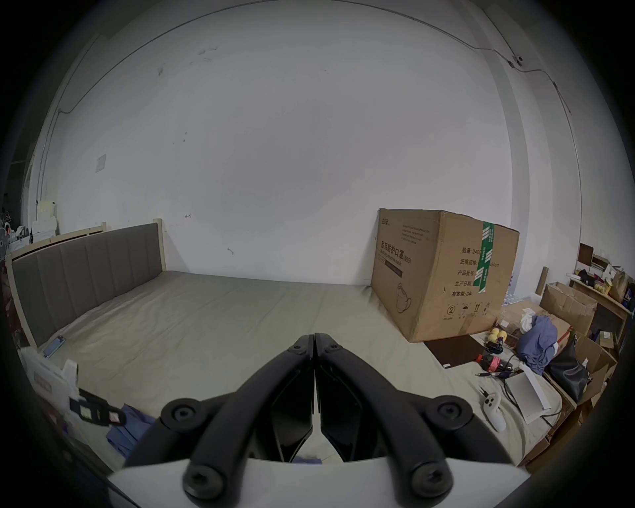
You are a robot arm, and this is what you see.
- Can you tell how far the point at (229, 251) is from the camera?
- 1144 millimeters
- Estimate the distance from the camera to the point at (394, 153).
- 1029 millimeters
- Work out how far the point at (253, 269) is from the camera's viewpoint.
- 1177 millimeters
